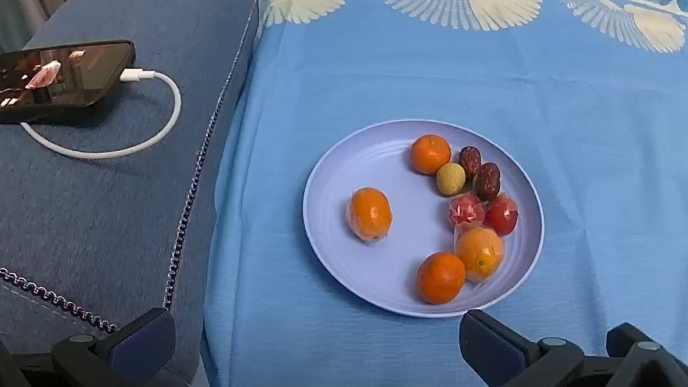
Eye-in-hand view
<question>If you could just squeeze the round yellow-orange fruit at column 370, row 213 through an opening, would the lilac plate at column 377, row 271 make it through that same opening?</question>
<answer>No</answer>
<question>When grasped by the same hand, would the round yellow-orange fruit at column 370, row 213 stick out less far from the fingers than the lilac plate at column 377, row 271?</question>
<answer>Yes</answer>
